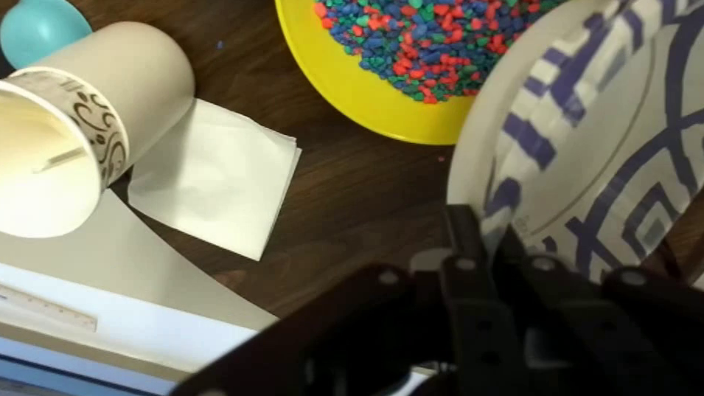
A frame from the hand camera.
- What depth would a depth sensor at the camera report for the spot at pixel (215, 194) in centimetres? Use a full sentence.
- Along the camera's viewing axis, the spot at pixel (215, 194) is 44 cm out.
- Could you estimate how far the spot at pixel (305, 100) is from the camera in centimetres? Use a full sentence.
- The camera's distance to the spot at pixel (305, 100) comes out to 40 cm.
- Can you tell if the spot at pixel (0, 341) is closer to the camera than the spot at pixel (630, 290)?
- No.
